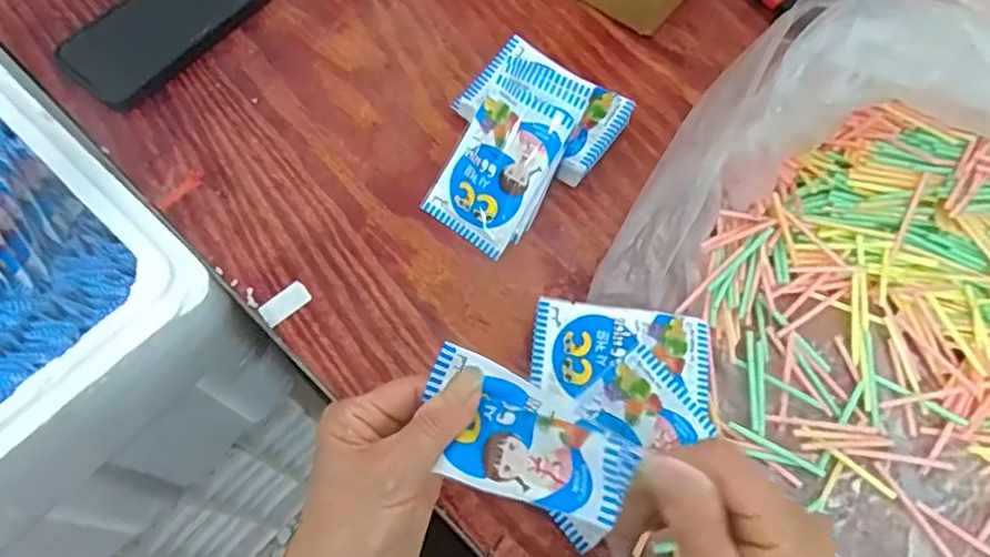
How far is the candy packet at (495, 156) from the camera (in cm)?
43.3
